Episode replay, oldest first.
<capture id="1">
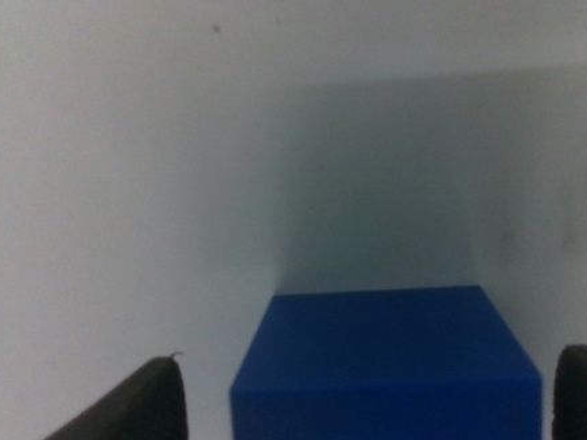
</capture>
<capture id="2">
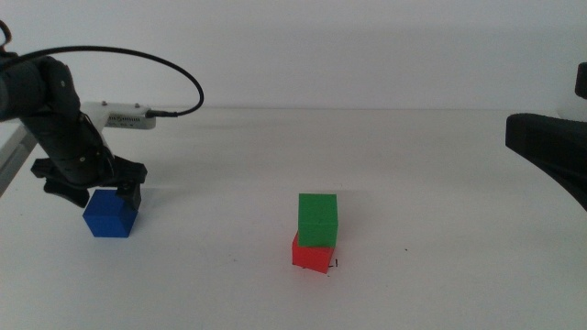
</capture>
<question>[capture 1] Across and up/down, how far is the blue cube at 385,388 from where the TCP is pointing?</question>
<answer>0.3 cm to the right; 1.0 cm up</answer>
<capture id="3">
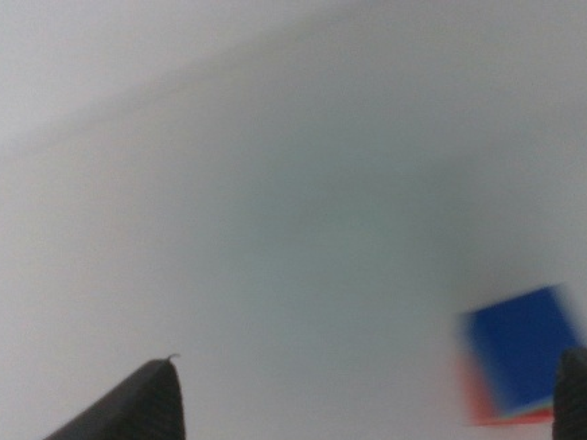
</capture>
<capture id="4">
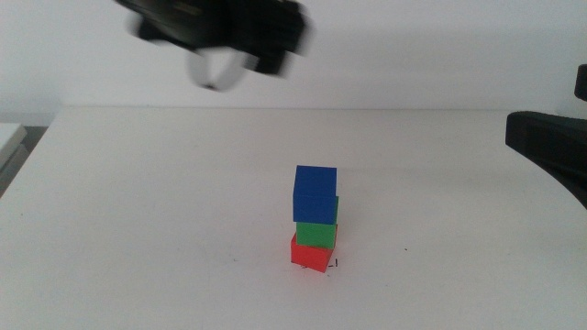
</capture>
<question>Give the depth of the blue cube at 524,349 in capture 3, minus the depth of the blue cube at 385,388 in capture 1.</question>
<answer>17.5 cm</answer>
